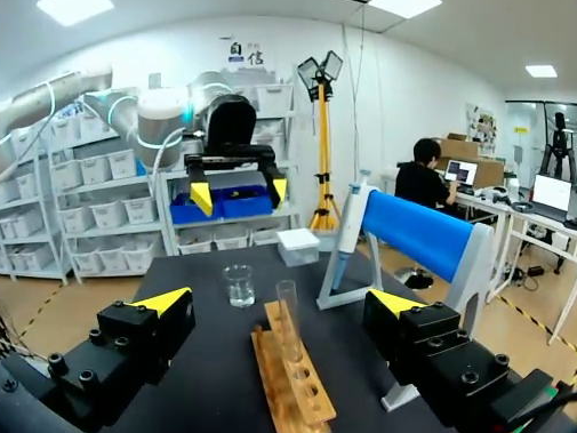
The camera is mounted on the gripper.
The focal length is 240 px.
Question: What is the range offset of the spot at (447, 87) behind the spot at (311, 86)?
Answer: 0.76 m.

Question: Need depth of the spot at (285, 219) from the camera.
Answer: 2.60 m.

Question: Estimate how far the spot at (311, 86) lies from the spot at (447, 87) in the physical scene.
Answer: 2.53 m.

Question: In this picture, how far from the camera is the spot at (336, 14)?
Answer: 1.95 m.

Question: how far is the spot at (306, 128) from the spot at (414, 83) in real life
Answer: 1.79 m.

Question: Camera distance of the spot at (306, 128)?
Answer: 2.41 m.

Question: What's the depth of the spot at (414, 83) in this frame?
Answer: 2.62 m.

